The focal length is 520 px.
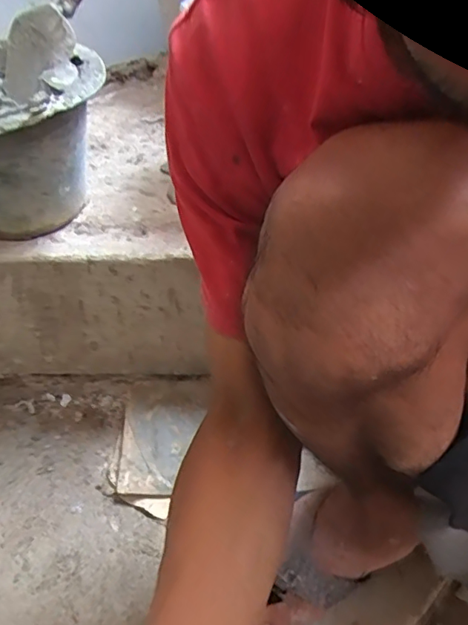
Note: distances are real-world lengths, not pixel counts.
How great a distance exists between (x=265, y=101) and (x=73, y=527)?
1.676 feet

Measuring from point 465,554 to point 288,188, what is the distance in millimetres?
279

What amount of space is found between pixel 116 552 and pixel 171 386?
0.21 meters

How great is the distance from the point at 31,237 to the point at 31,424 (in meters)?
0.26

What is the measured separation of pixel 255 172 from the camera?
299 mm

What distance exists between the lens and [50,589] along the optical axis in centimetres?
52.9

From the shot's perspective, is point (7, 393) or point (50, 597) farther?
point (7, 393)

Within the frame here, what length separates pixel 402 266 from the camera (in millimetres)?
199

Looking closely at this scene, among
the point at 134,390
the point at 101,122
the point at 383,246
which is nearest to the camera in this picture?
the point at 383,246

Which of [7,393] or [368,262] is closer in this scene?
[368,262]

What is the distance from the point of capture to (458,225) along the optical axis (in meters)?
0.19

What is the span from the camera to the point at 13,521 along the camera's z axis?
587mm

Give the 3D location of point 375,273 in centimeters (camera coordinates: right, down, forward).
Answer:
(5.3, -1.5, 20.1)

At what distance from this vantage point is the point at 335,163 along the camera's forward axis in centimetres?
21.6

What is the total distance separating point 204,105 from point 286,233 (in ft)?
0.39

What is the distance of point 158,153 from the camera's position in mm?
772

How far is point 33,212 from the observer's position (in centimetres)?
58.3

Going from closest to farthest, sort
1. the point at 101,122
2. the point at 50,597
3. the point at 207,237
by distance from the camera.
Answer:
the point at 207,237 → the point at 50,597 → the point at 101,122

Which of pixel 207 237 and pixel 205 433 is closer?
pixel 207 237

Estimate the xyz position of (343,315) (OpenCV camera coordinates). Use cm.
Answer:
(4.2, 0.1, 20.7)

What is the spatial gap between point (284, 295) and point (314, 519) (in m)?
0.39

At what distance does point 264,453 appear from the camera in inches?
15.90

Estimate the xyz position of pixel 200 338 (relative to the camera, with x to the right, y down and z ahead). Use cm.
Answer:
(-4.4, 3.3, 66.8)
